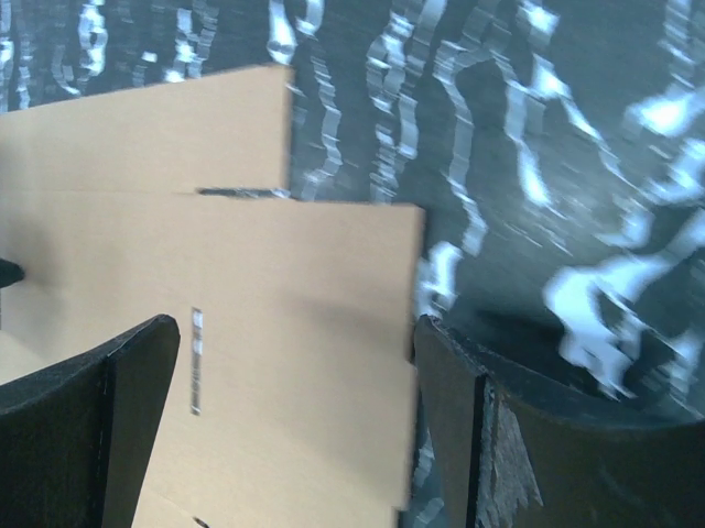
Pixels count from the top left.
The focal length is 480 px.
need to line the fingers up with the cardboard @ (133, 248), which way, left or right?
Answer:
left
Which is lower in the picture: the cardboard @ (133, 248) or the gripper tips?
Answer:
the gripper tips
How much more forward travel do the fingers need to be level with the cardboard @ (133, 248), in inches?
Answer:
4.4
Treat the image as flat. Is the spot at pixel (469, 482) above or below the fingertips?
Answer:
below
